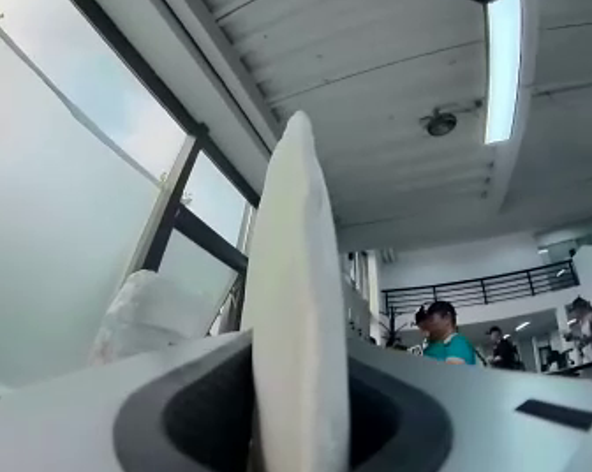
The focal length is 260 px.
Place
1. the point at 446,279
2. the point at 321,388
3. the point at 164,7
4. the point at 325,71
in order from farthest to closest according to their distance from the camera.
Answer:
the point at 446,279 → the point at 325,71 → the point at 164,7 → the point at 321,388

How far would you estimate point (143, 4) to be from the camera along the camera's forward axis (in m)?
0.848

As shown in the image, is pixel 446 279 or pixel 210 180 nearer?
pixel 210 180

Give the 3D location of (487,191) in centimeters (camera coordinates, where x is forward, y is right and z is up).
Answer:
(224.8, 182.1, 37.2)

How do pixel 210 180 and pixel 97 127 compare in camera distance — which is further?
pixel 210 180

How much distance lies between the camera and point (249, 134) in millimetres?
1585

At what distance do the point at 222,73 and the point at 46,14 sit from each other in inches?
37.66

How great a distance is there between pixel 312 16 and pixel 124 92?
108.2cm

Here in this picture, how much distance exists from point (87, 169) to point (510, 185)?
3215 millimetres

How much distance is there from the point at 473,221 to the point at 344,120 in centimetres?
165.8

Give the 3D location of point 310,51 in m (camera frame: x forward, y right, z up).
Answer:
(1.309, 0.108, 1.053)

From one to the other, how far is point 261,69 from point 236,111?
31.3 centimetres

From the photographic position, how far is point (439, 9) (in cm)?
102.3

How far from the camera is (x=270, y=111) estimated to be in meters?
1.656

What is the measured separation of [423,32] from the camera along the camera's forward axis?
3.773ft

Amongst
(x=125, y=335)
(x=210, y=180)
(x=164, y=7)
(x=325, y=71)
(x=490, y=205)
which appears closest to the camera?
(x=125, y=335)

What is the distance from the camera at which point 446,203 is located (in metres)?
2.469

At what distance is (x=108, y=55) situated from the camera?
3.093 ft

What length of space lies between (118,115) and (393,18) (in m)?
1.520

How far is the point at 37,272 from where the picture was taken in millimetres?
706

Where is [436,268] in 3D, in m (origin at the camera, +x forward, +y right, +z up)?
(6.148, 3.359, -0.838)

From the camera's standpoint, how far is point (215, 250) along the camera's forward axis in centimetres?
159.4

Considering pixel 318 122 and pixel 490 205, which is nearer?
pixel 318 122
